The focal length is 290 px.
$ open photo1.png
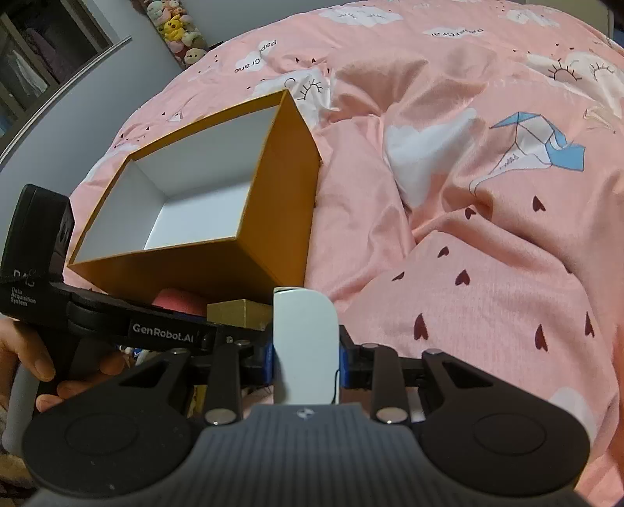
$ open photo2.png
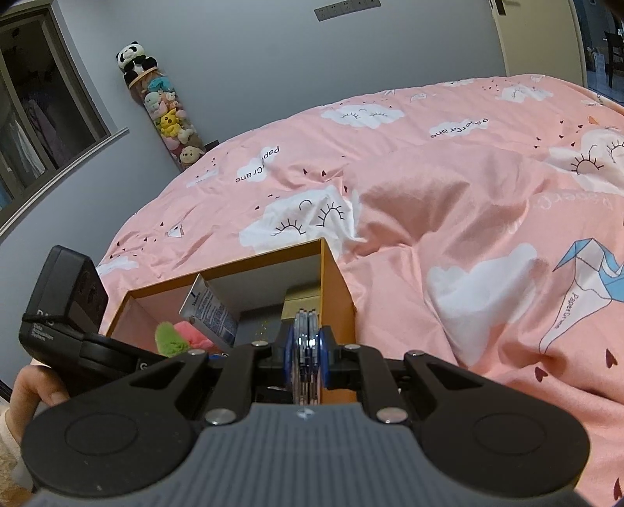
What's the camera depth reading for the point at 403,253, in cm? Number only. 37.1
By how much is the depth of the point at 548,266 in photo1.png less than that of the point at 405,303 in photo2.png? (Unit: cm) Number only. 17.7
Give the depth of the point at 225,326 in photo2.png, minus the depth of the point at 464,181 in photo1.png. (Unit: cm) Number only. 12.6
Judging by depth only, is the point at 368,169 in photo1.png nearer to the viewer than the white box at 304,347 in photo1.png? No
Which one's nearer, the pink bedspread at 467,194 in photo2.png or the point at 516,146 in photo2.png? pink bedspread at 467,194 in photo2.png
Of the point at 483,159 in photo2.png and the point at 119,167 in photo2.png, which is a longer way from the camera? point at 119,167 in photo2.png
